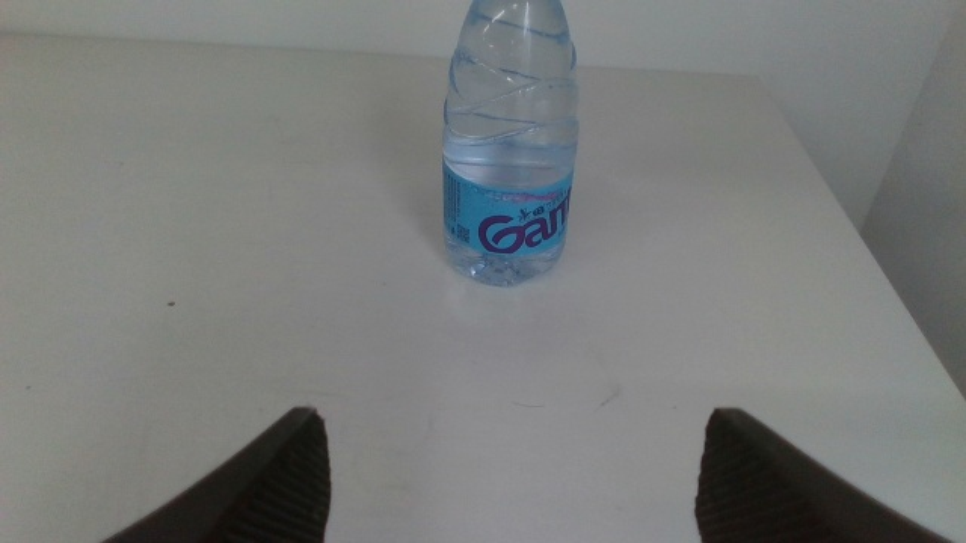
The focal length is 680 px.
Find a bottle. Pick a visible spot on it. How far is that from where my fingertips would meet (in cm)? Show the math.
Where the fingertips would meet: at (520, 453), depth ~ 11.9 cm
Bottle: at (510, 98), depth ~ 29.5 cm
Ahead = object depth - fingertip depth = 29.5 - 11.9 = 17.6 cm
Right of the fingertips ~ 0.6 cm
Down from the fingertips ~ -10.6 cm
Straight-line distance = sqrt(ahead**2 + right**2 + down**2) = sqrt(17.6**2 + 0.6**2 + (-10.6)**2) = 20.6 cm
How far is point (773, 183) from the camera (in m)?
0.453
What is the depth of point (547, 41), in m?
0.291
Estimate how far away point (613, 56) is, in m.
0.596
